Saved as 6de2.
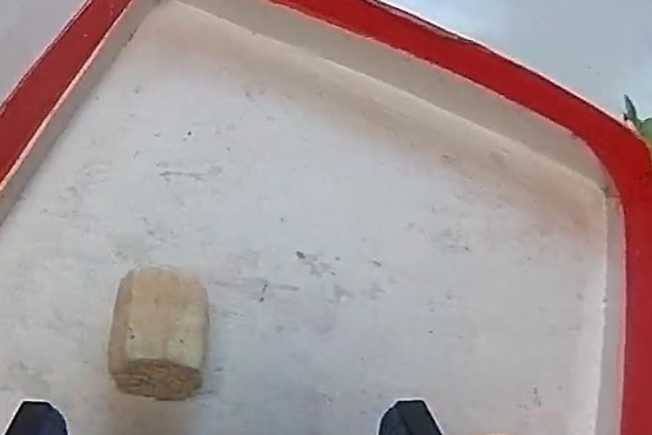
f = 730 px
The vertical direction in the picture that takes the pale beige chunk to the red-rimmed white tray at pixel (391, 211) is up.
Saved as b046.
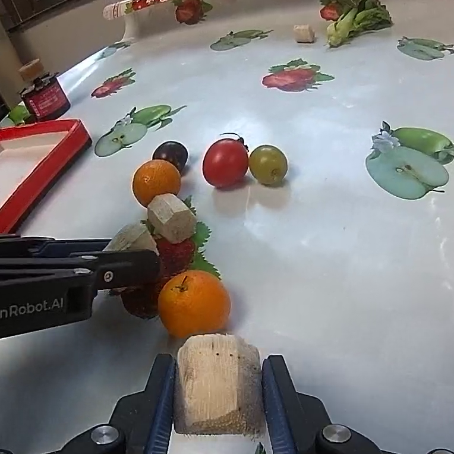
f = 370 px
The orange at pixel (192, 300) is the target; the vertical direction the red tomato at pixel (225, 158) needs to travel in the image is down.
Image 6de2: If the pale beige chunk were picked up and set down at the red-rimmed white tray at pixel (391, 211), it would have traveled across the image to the right.
